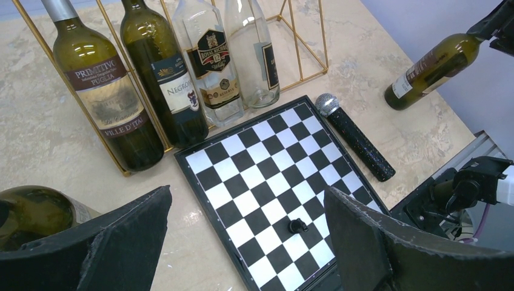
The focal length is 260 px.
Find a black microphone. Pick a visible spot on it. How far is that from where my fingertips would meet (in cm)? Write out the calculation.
Where the fingertips would meet: at (246, 190), depth ≈ 14.8 cm
Black microphone: at (331, 111), depth ≈ 56.5 cm
Forward = object depth - fingertip depth = 56.5 - 14.8 = 41.7 cm
Right of the fingertips ≈ 16.0 cm
Down from the fingertips ≈ -10.2 cm
Total distance = √(forward² + right² + down²) = √(41.7² + 16.0² + (-10.2)²) = 45.8 cm
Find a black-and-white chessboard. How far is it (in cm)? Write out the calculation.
Location: (261, 170)
Edges: (246, 122), (328, 270)
Span in pixels = √((328 - 246)² + (270 - 122)²) = 169 px
Real span ≈ 30.8 cm
Depth = focal length × real span / span in pixels = 260 × 30.8 / 169 = 47.4 cm
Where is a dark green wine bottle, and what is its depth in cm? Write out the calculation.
Location: (452, 56)
Edges: (424, 56), (443, 83)
Span in pixels = √((443 - 424)² + (83 - 56)²) = 33 px
Real span ≈ 7.1 cm
Depth = focal length × real span / span in pixels = 260 × 7.1 / 33 = 55.9 cm
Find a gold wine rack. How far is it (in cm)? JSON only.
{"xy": [277, 17], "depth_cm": 68.8}
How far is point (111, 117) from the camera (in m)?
0.356
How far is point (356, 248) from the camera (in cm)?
9.9
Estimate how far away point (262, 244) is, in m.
0.437
